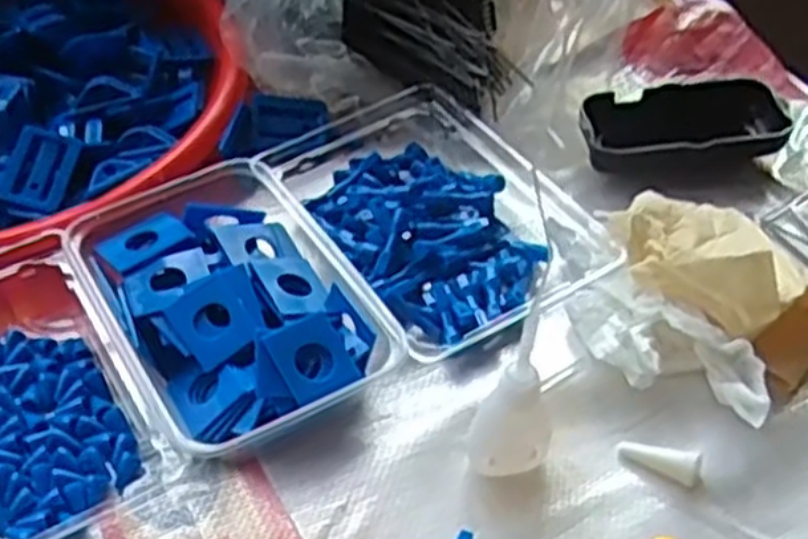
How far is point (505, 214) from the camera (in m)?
0.481
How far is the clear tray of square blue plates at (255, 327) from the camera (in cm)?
45.2
